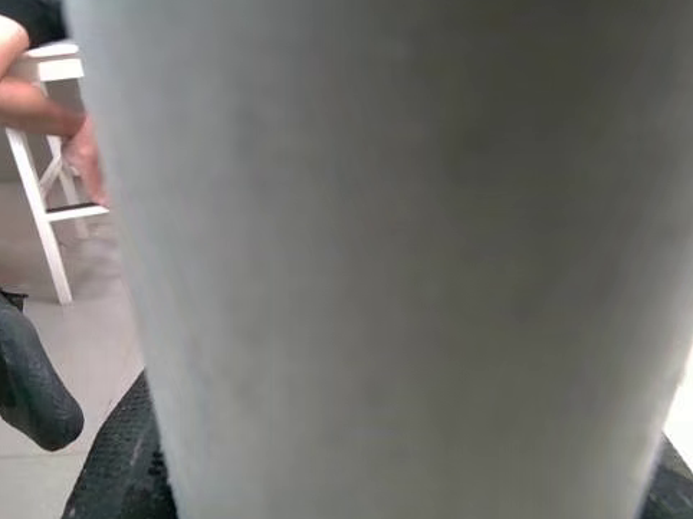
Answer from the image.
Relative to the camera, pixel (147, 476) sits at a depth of 0.07 m.
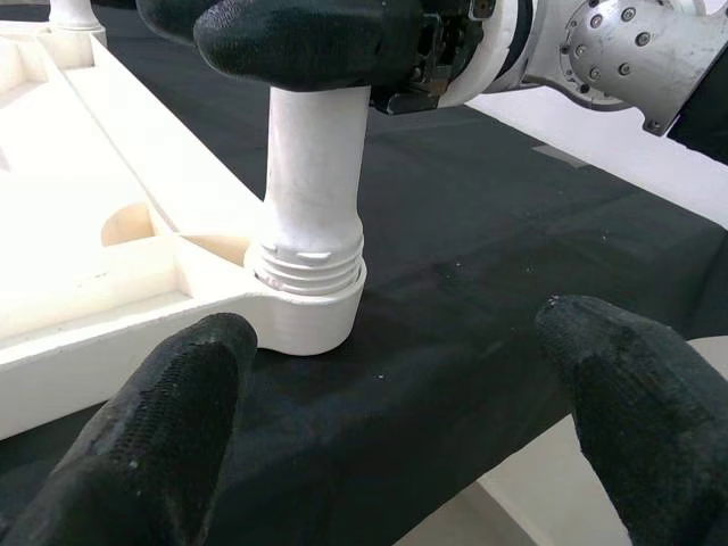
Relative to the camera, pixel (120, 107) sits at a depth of 0.39 m.
